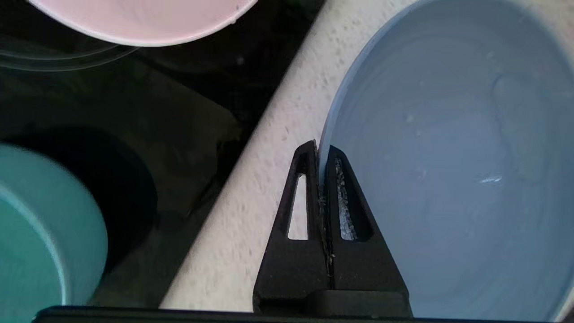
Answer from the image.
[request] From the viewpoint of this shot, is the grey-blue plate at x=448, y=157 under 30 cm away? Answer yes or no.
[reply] yes
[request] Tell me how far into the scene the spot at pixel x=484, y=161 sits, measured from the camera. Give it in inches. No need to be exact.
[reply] approximately 8 in
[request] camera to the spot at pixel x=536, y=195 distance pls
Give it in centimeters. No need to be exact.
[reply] approximately 20 cm
